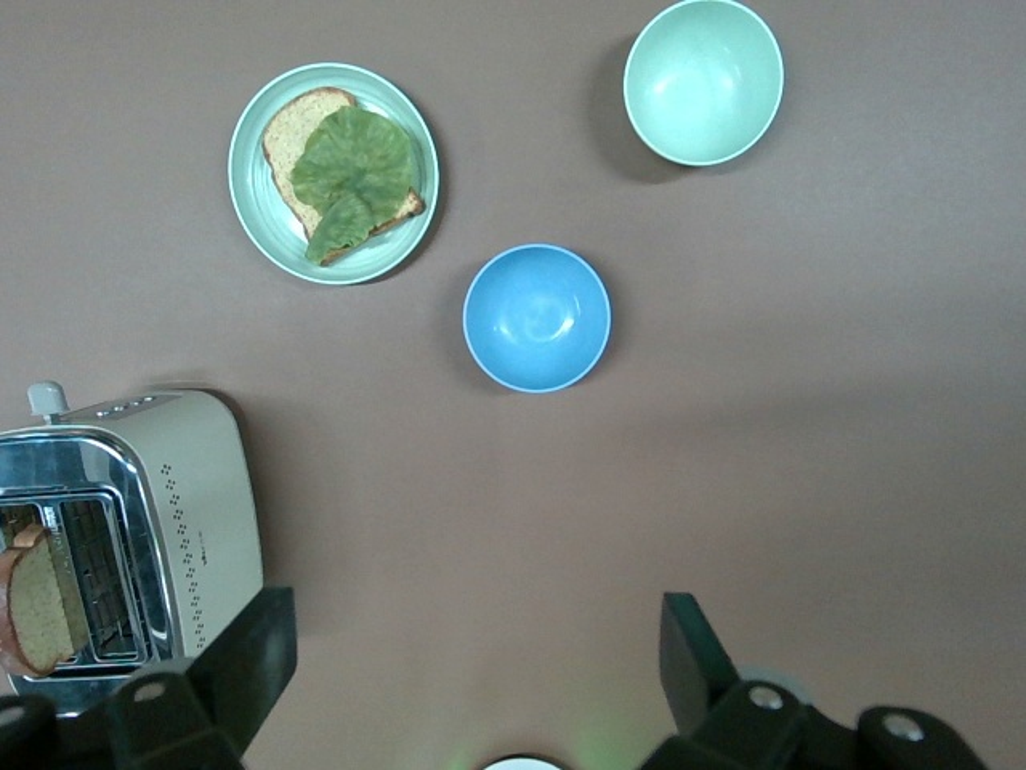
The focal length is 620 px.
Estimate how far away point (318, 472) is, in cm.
66.0
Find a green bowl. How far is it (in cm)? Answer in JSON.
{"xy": [702, 72], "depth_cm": 56.1}
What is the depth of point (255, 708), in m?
0.128
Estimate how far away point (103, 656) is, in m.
0.516
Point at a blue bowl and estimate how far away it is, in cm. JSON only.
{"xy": [536, 308], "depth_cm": 61.0}
